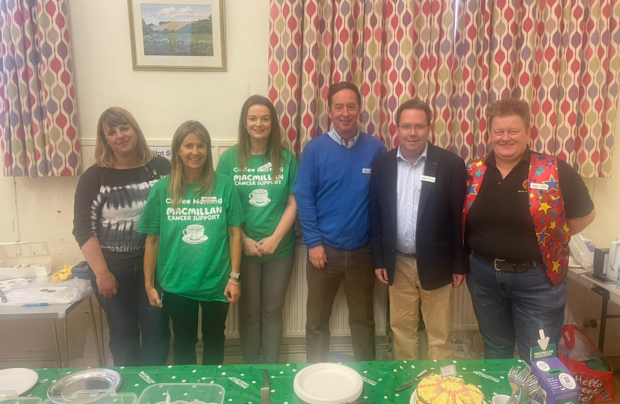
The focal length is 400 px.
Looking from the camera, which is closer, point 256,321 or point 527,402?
point 527,402

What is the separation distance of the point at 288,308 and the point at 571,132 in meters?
2.01

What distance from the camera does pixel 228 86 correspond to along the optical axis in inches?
96.6

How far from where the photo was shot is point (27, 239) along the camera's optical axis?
2.49m

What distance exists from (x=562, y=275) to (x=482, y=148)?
93 cm

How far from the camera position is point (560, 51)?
2.36m

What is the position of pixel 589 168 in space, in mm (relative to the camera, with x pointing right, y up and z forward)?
(1669, 198, 2383)

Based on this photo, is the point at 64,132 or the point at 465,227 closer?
the point at 465,227

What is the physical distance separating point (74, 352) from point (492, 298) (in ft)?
8.31

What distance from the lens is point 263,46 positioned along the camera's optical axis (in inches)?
95.7

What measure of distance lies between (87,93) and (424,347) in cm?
254

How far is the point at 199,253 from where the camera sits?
1.85m

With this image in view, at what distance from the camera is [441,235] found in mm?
1941

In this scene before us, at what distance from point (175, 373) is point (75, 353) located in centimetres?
178

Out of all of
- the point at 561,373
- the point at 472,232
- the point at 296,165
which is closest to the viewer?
the point at 561,373

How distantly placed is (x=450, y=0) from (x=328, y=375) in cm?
214

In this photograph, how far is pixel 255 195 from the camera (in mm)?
2109

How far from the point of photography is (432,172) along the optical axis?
1.92m

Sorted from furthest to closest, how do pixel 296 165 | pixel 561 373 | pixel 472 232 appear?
pixel 296 165, pixel 472 232, pixel 561 373

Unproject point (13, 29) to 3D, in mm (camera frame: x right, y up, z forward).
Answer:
(-1616, 937, 2174)

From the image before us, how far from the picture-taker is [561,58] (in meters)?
2.36

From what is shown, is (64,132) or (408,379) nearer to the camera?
(408,379)

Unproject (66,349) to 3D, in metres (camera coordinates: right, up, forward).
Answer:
(-1.28, -0.78, 2.11)
